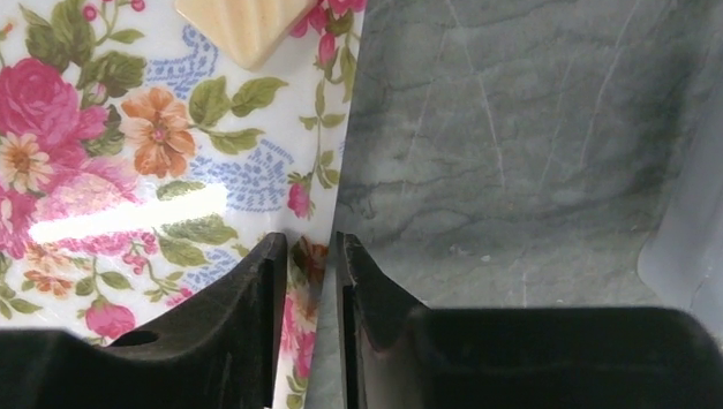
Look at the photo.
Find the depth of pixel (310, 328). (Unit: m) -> Looks like 0.155 m.
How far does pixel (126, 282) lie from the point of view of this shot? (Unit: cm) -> About 15.3 cm from the camera.
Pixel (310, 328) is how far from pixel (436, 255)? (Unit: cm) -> About 4.6 cm.
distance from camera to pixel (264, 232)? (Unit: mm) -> Estimated at 150 mm.
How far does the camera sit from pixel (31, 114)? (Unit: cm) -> I'd say 12.9 cm.
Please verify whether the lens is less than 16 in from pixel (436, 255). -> yes
